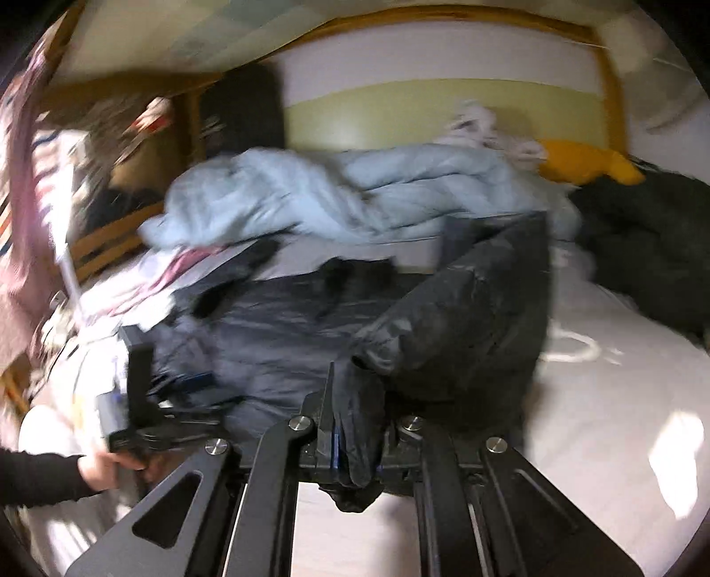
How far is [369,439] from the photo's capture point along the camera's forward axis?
7.3 centimetres

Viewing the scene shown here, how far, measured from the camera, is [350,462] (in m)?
0.07

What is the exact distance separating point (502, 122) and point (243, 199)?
1.01 meters

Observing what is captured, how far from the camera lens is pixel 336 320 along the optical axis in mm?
410

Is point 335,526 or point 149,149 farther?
point 149,149

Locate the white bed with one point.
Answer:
(621,399)

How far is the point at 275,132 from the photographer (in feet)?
3.34

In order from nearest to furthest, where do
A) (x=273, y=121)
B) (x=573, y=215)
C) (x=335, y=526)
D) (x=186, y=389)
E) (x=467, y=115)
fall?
(x=335, y=526) → (x=186, y=389) → (x=573, y=215) → (x=467, y=115) → (x=273, y=121)

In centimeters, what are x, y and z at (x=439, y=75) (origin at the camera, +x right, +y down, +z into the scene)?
(33.1, -87.1, 75.6)

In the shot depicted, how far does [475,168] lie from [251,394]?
709 millimetres

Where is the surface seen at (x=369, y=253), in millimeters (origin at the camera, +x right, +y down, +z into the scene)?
(38, -117, 686)

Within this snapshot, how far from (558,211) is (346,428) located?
2.642 ft

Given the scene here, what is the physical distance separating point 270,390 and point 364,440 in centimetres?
20.8

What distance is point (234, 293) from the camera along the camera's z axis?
529 millimetres

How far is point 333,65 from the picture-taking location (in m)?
0.84

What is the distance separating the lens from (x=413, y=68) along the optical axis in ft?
2.52

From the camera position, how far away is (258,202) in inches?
32.62

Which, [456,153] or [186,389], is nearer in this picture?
[186,389]
